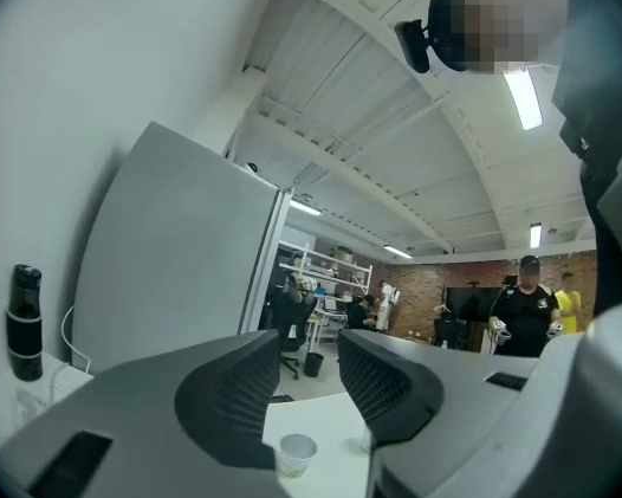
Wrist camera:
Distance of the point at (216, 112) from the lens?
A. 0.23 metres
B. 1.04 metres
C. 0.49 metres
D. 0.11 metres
B.

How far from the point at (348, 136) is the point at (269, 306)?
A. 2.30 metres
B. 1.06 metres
A.

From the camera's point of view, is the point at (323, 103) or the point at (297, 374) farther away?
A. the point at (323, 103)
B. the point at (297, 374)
B.

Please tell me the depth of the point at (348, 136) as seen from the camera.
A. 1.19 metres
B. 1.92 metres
B.

